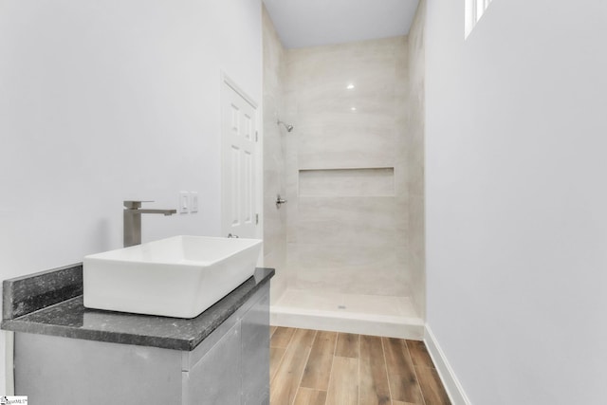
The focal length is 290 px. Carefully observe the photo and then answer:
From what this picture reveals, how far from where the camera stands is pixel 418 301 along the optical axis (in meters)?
2.62

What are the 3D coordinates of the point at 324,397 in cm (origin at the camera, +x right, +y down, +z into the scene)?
(12, 114, 170)

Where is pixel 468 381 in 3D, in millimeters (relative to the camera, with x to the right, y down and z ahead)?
(838, 913, 1482)

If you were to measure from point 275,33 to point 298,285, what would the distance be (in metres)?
2.80

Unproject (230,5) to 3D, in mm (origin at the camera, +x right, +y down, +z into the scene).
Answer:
(-511, -1390, 2051)

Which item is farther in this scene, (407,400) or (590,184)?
(407,400)

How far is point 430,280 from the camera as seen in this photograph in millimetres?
2256

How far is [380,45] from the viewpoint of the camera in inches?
126

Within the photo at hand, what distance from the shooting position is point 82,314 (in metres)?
0.79

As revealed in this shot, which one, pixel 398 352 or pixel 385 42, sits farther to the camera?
pixel 385 42

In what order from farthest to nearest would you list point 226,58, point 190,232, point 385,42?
point 385,42 > point 226,58 > point 190,232

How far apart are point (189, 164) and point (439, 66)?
5.72ft

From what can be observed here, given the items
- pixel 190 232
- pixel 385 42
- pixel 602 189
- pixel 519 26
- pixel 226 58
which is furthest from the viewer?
pixel 385 42

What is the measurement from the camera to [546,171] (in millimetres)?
863

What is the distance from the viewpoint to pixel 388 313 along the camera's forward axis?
2.69m

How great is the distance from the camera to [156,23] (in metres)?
1.34

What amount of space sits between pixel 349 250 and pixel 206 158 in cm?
210

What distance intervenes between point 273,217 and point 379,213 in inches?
47.3

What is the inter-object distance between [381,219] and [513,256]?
7.27ft

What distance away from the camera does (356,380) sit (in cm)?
187

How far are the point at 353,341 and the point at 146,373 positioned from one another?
201 centimetres

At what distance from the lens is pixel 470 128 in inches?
56.8

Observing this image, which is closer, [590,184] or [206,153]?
[590,184]
